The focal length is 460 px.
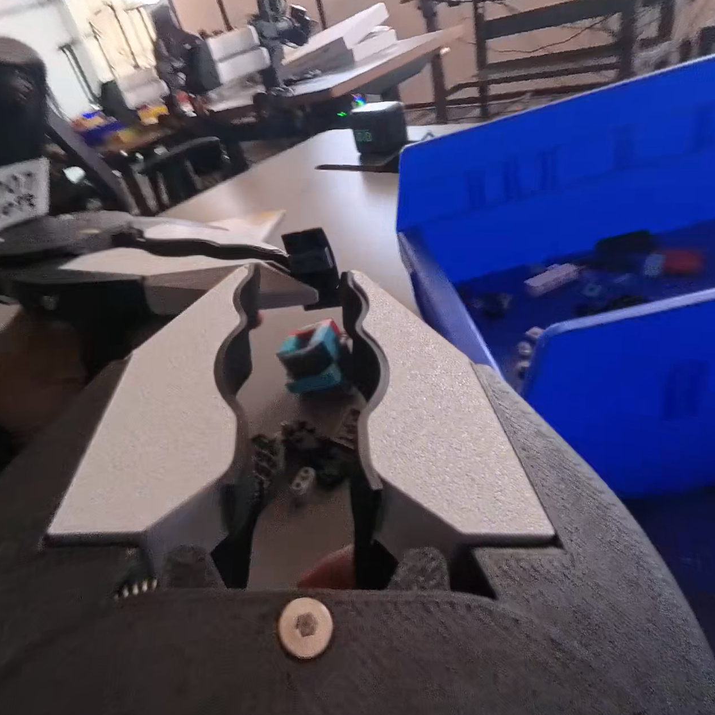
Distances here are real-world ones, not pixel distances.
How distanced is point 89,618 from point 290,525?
17.3cm

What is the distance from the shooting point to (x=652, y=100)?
287 millimetres

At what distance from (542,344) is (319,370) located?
150 millimetres

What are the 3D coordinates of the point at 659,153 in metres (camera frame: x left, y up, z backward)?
(-0.190, 0.133, -0.304)

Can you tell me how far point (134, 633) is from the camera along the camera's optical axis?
0.050 meters

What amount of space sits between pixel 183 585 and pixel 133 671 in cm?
1.1

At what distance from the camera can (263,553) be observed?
0.210 m

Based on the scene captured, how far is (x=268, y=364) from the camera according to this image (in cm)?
31.5

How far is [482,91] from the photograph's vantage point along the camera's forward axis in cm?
339.3

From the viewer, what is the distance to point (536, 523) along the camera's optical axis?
2.84 inches

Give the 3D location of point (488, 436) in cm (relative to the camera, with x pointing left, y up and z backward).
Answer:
(-2.2, -1.3, -8.4)

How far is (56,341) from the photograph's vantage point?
0.205 m

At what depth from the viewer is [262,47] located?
1.235 meters

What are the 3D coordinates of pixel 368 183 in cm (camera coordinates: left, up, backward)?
(-0.9, 22.1, -55.5)

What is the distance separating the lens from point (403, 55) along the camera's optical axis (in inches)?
54.10

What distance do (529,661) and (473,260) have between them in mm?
303

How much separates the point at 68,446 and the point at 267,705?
49mm

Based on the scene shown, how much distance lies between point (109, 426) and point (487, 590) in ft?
0.206
